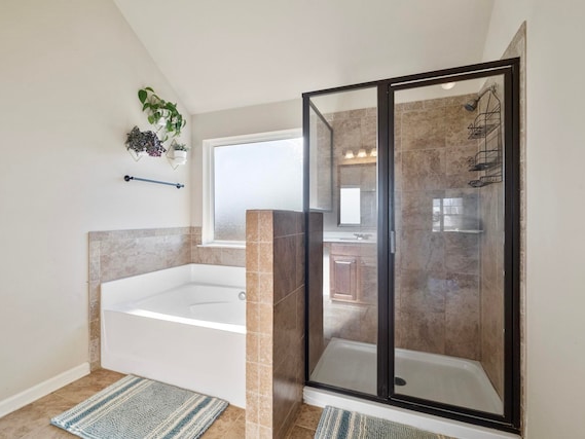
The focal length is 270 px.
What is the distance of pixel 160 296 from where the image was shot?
2.51 m

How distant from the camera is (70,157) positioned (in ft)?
6.46

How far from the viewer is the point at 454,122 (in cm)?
203

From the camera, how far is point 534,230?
1.22 metres

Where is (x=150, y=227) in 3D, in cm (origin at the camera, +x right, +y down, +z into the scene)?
(-136, 8, 261)

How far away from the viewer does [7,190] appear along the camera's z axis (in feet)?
5.43

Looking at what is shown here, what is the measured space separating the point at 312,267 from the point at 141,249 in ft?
5.44

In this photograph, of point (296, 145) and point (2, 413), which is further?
point (296, 145)

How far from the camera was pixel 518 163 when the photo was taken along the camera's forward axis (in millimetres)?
1388

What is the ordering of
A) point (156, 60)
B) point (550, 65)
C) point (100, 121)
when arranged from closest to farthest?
point (550, 65) < point (100, 121) < point (156, 60)

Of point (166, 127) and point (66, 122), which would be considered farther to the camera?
point (166, 127)

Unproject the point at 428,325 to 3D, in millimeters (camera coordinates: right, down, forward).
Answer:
(1086, 846, 2151)

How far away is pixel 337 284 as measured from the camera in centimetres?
218

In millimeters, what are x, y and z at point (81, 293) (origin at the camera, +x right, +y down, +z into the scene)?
(-1585, 558, 2046)

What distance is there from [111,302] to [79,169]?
107 centimetres

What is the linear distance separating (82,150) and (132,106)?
25.0 inches

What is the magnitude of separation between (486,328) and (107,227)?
2.92m

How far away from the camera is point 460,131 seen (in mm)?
2015

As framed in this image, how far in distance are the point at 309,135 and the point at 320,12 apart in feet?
3.17

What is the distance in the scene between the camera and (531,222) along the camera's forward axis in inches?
49.4

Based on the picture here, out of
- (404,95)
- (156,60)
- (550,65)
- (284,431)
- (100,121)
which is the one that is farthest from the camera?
(156,60)

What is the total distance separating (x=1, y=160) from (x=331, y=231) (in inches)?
85.8
